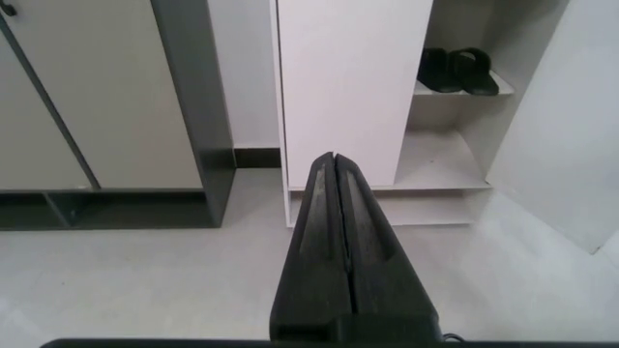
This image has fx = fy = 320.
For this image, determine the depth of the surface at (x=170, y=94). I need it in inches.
Around 22.4 inches.
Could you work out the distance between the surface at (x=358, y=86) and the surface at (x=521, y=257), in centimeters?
My estimate is 55.4 centimeters.
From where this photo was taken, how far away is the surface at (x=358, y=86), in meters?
It's roughly 0.562 meters from the lens.
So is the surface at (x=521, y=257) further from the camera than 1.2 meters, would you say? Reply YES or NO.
NO
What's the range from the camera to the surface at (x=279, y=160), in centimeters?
97.6 centimeters or so.
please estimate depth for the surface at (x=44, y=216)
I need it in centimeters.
I'd estimate 79.1 centimeters.
